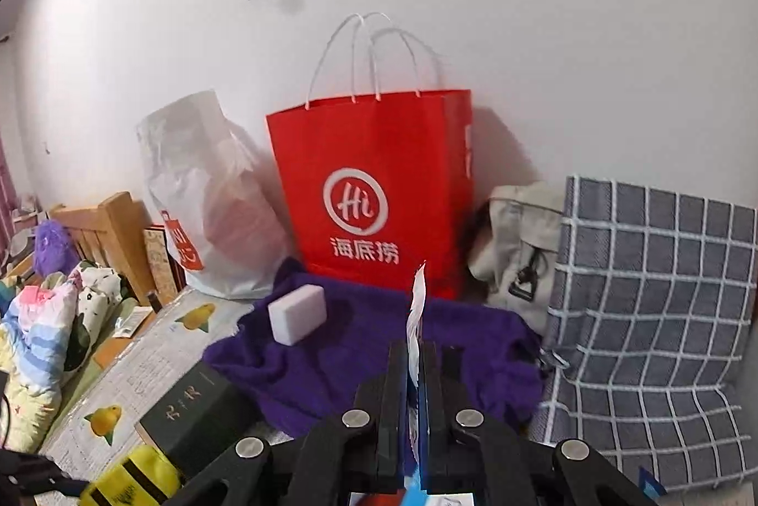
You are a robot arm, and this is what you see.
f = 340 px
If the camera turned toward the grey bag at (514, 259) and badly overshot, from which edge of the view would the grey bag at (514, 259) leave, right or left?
left
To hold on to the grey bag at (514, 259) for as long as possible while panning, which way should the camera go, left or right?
right
